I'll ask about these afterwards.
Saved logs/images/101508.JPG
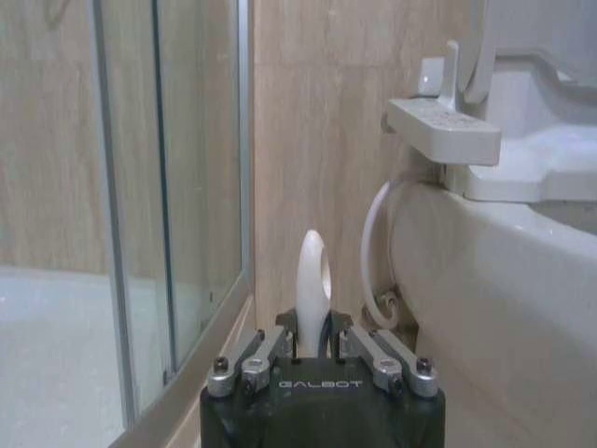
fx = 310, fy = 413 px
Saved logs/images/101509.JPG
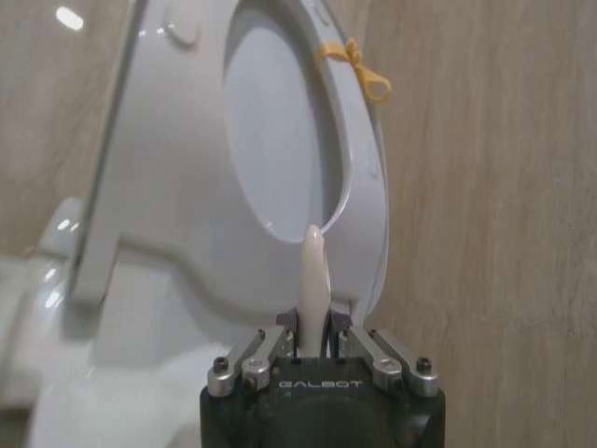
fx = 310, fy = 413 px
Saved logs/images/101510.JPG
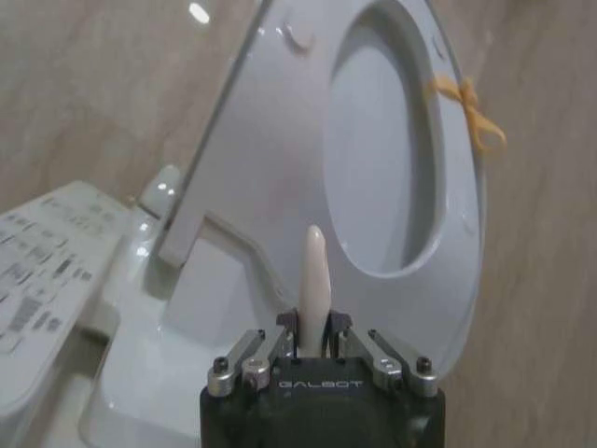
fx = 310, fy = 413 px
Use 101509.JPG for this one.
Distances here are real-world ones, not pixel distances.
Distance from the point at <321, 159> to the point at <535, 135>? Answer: roughly 444 millimetres
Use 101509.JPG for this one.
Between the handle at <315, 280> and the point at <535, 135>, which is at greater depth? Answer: the point at <535, 135>
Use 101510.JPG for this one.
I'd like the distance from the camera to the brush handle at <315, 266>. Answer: roughly 185 millimetres
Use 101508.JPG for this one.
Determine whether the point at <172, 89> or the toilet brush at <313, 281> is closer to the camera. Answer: the toilet brush at <313, 281>
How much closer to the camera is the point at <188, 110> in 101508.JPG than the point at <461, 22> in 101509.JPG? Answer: 247 millimetres
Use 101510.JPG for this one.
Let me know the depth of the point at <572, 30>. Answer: roughly 764 millimetres
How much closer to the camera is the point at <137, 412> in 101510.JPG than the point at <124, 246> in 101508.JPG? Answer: 136 millimetres
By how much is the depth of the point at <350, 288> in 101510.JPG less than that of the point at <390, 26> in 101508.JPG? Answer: 331 millimetres
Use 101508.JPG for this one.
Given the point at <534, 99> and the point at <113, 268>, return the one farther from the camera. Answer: the point at <534, 99>
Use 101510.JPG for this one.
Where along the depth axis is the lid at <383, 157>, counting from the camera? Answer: roughly 436 millimetres
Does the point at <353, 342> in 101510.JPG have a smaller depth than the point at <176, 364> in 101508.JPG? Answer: yes
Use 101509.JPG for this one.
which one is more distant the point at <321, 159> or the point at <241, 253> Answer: the point at <321, 159>
